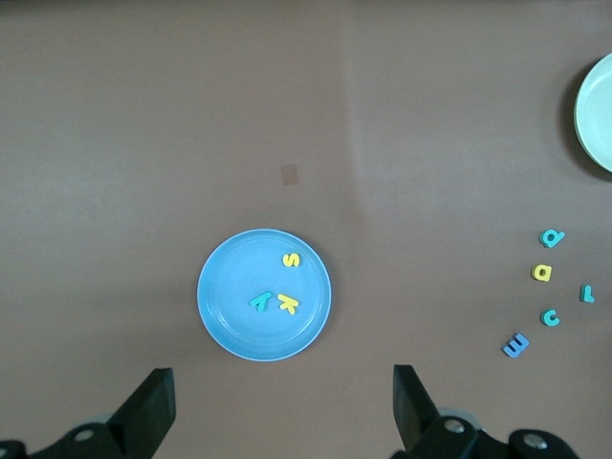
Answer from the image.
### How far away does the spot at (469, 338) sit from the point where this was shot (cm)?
57.6

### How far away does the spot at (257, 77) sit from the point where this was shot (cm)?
56.2

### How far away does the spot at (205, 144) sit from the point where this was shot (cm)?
56.5

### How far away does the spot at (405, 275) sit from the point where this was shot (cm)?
57.3

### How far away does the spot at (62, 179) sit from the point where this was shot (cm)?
56.5

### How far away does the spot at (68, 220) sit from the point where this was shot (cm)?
56.7

